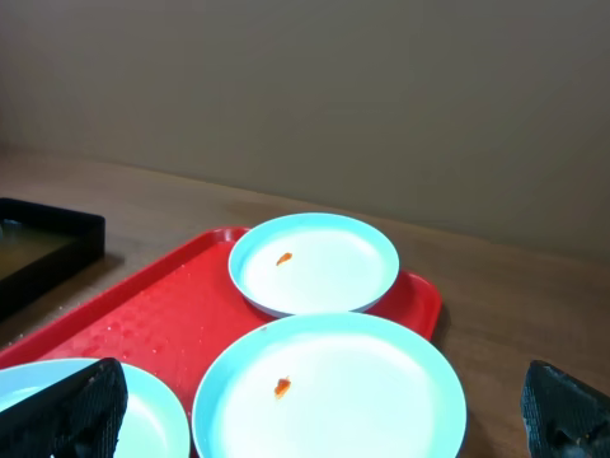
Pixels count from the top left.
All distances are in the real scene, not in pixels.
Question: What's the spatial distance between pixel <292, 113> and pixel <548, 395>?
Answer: 0.595 metres

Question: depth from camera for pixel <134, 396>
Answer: The camera is 0.301 metres from pixel <134, 396>.

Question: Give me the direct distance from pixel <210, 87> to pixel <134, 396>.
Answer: Looks like 0.505 metres.

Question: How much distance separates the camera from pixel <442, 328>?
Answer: The camera is 0.401 metres from pixel <442, 328>.

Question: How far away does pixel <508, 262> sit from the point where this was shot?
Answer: It's 0.528 metres away.

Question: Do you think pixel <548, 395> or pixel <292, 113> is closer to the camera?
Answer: Looks like pixel <548, 395>.

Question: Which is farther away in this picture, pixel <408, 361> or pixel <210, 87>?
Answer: Pixel <210, 87> is deeper.

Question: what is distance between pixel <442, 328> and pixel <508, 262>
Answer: I get 0.191 metres.

